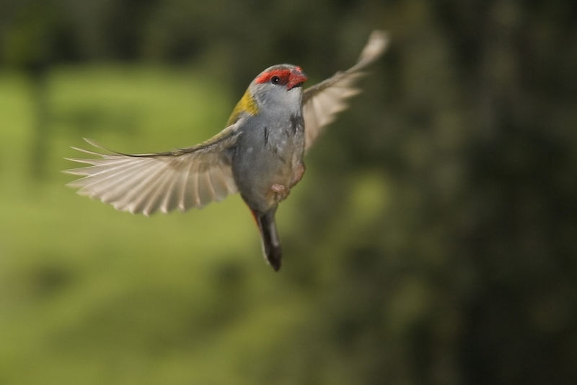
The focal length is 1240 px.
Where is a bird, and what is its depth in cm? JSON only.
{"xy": [234, 152], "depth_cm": 58.1}
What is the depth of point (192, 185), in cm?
63.7
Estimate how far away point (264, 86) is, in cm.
55.3
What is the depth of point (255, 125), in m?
0.55
